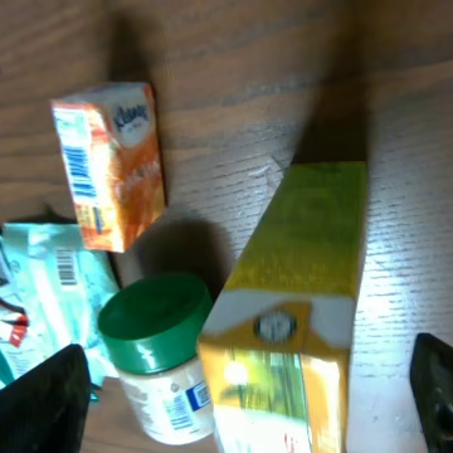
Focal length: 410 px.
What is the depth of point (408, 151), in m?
0.19
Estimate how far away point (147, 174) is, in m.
0.21
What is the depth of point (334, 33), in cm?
17.8
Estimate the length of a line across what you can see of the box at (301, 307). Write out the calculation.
Actual size ≈ 3.7 cm
Endpoints: (218, 300), (354, 313)
Size in pixels = √((354 - 218)² + (313 - 300)²) = 137 px
